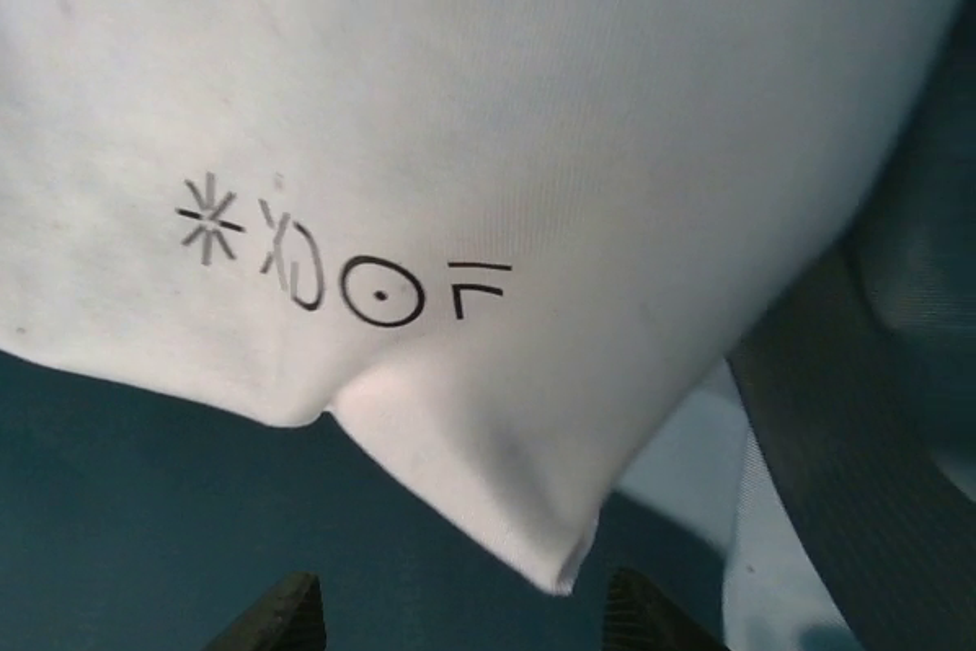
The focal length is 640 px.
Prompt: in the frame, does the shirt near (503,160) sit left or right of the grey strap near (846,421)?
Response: Left.

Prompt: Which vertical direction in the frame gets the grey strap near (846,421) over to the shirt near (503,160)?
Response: Up.

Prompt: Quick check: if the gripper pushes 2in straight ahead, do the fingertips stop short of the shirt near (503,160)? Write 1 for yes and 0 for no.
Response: 0

